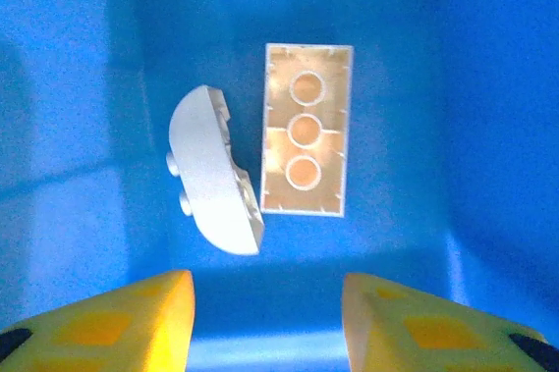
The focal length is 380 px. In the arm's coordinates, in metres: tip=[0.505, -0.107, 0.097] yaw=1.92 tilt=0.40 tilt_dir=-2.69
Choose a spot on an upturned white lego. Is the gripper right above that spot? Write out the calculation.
Upturned white lego: at (306, 129)
Where the gripper would land: (274, 216)
Error right in the picture ≈ 0.012 m
Error up in the picture ≈ 0.039 m
Picture right, in the arm's axes = (cos(yaw), sin(yaw)) = (cos(1.92), sin(1.92)) = (-0.342, 0.940)
Picture up, in the arm's axes = (-sin(yaw), cos(yaw)) = (-0.940, -0.342)
Move = error right * picture right + error up * picture up = 0.012 * (-0.342, 0.940) + 0.039 * (-0.940, -0.342) = (-0.041, -0.002) m
Goal = tip + move = (0.505, -0.107) + (-0.041, -0.002) = (0.464, -0.109) m
Length of the move = sqrt((-0.041)^2 + (-0.002)^2) = 0.041 m
Lined up (within 0.02 m)? 0.041 >= 0.02, so no
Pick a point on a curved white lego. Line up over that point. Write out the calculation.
Curved white lego: at (210, 173)
Where the gripper would land: (274, 216)
Error right in the picture ≈ -0.022 m
Error up in the picture ≈ 0.023 m
Picture right, in the arm's axes = (cos(yaw), sin(yaw)) = (cos(1.92), sin(1.92)) = (-0.342, 0.940)
Picture up, in the arm's axes = (-sin(yaw), cos(yaw)) = (-0.940, -0.342)
Move = error right * picture right + error up * picture up = -0.022 * (-0.342, 0.940) + 0.023 * (-0.940, -0.342) = (-0.014, -0.029) m
Goal = tip + move = (0.505, -0.107) + (-0.014, -0.029) = (0.491, -0.136) m
Length of the move = sqrt((-0.014)^2 + (-0.029)^2) = 0.032 m
Lined up before moving (within 0.02 m)? 0.032 >= 0.02, so no
